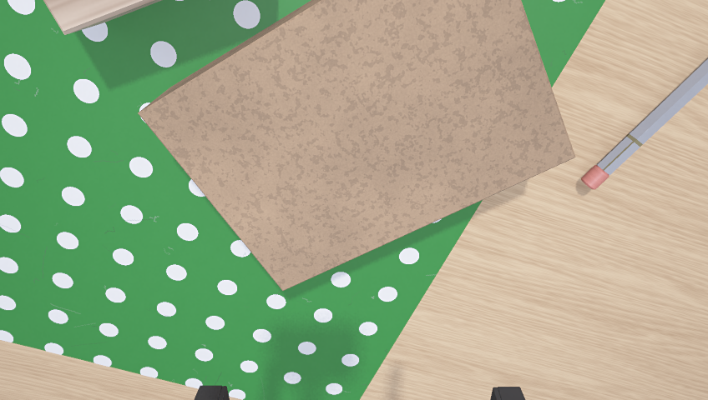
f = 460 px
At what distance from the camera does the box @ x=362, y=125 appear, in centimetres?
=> around 19.4 cm
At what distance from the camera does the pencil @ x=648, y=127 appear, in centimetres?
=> around 23.1 cm
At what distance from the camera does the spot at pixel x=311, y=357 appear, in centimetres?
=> around 31.9 cm
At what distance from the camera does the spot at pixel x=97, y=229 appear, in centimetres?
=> around 26.7 cm
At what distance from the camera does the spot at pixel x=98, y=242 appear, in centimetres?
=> around 27.1 cm
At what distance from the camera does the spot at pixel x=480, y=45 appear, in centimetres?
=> around 17.9 cm
